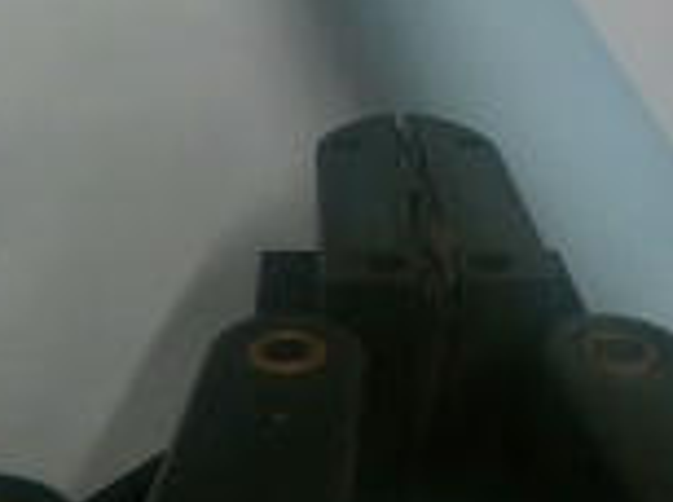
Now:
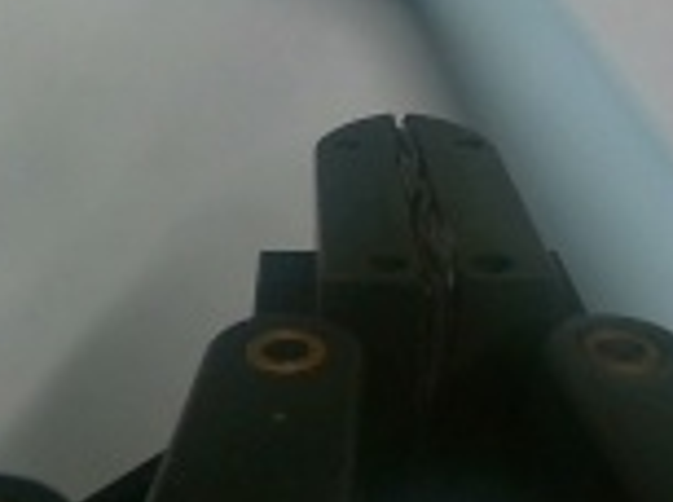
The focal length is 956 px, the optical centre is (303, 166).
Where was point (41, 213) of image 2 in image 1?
out of view
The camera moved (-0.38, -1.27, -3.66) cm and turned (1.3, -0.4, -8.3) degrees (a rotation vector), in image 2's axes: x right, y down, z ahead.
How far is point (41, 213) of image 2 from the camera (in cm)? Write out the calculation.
Match in image 1: out of view, so can't triangulate
Depth ≈ 16.0 cm
